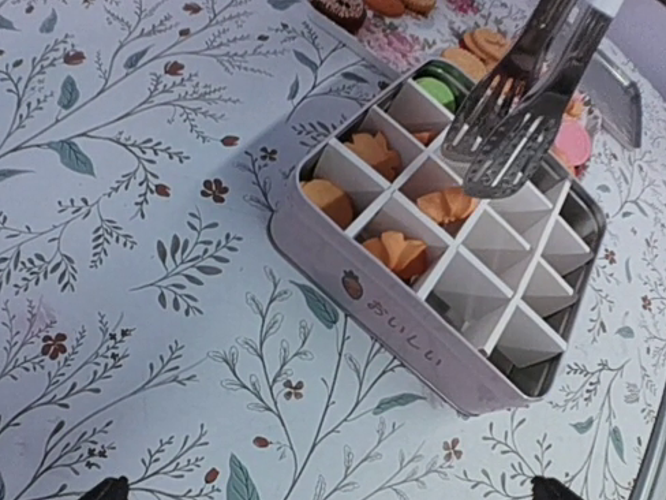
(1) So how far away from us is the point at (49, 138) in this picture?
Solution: The point at (49, 138) sits about 9.7 inches away.
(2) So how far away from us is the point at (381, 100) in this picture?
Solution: The point at (381, 100) sits about 11.0 inches away.
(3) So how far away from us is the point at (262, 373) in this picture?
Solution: The point at (262, 373) sits about 9.3 inches away.
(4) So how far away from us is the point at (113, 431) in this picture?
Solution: The point at (113, 431) sits about 7.8 inches away.
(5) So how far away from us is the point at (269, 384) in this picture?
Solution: The point at (269, 384) sits about 9.2 inches away.
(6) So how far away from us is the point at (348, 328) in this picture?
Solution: The point at (348, 328) sits about 10.3 inches away.
